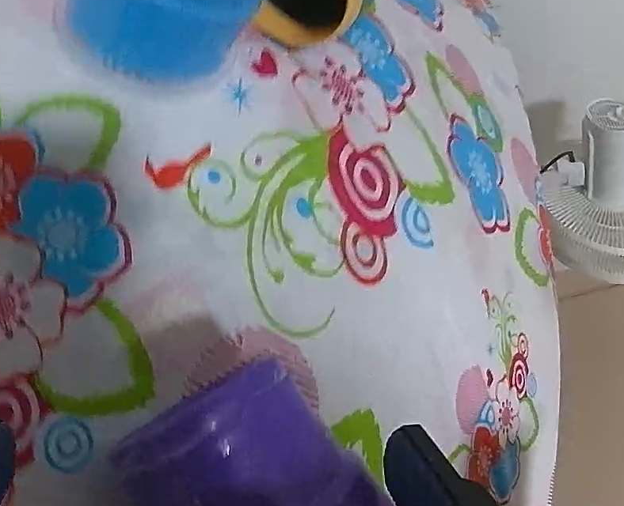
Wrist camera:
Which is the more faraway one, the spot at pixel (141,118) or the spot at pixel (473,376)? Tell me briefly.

The spot at pixel (473,376) is further.

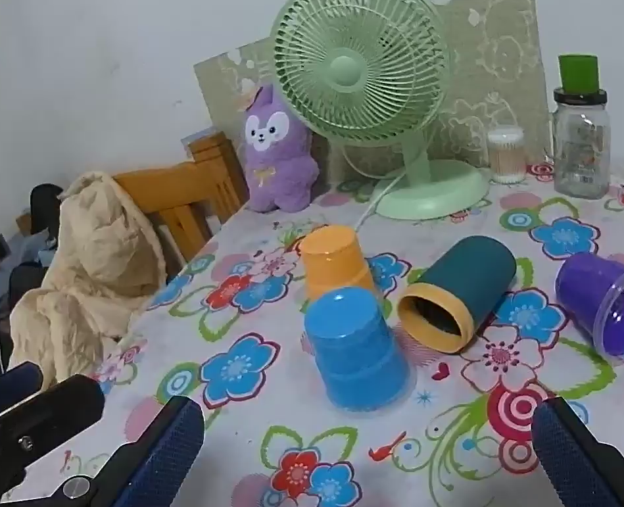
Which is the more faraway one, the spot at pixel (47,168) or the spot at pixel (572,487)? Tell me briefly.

The spot at pixel (47,168) is further.

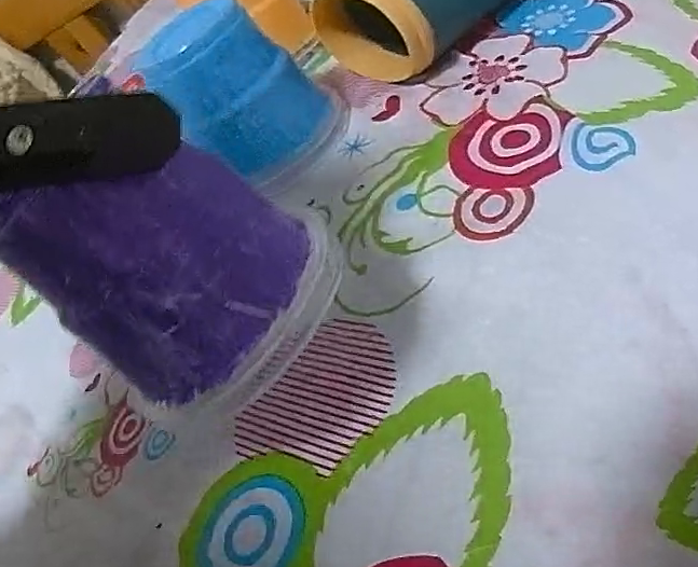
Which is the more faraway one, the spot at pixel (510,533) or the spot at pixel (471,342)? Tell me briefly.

The spot at pixel (471,342) is further.

